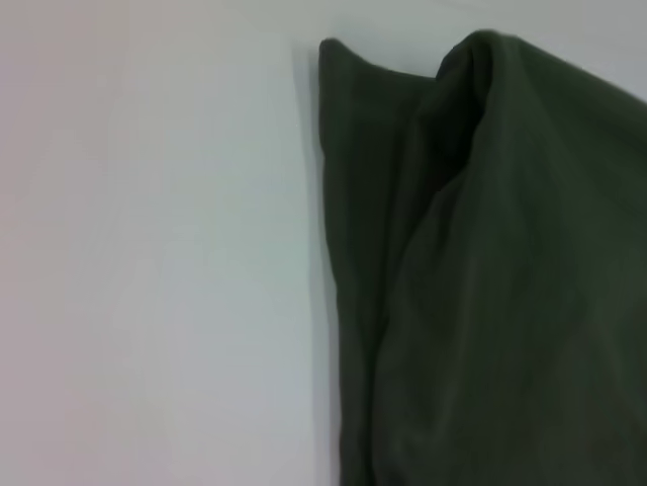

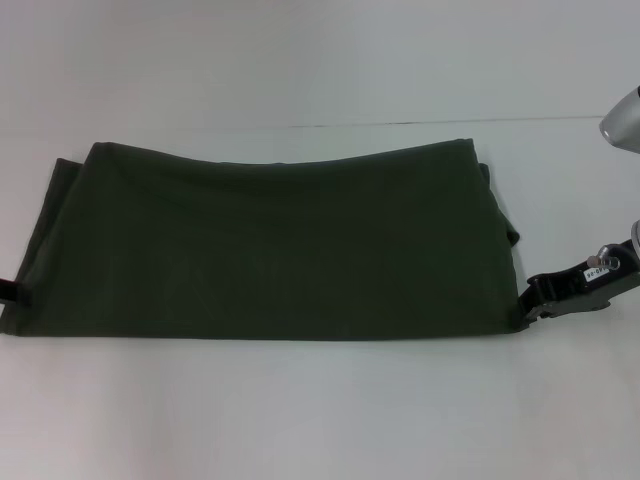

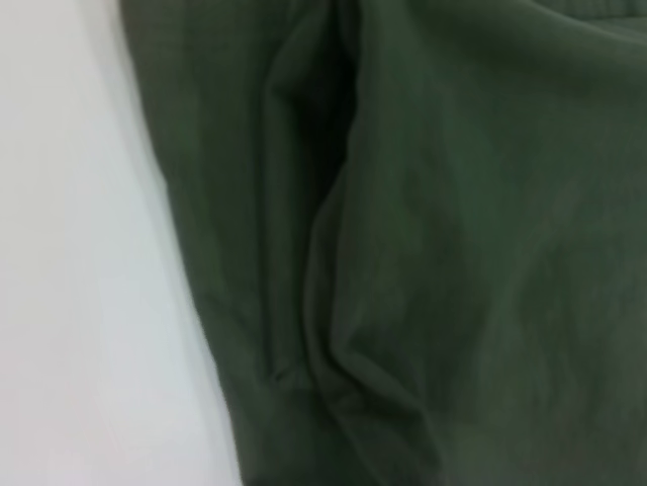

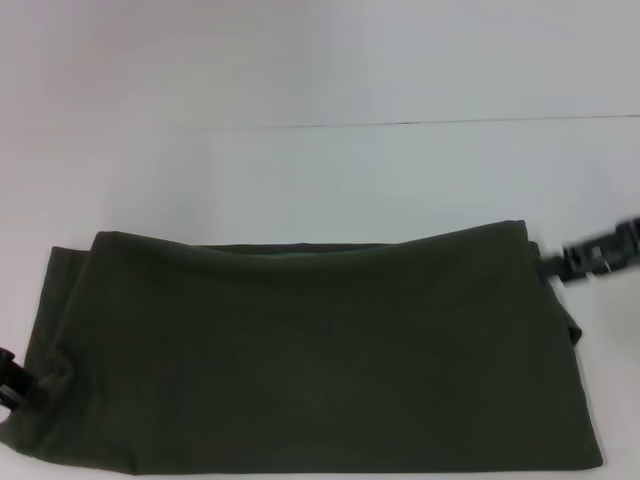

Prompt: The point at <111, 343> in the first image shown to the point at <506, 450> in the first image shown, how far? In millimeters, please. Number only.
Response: 150

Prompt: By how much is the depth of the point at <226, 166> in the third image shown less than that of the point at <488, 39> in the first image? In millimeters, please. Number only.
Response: 57

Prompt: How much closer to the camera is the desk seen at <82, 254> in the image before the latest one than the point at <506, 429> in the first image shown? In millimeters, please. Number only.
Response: 38

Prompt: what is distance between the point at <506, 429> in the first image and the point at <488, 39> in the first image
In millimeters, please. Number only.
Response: 171

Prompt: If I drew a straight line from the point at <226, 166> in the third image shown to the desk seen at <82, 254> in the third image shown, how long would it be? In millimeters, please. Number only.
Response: 60

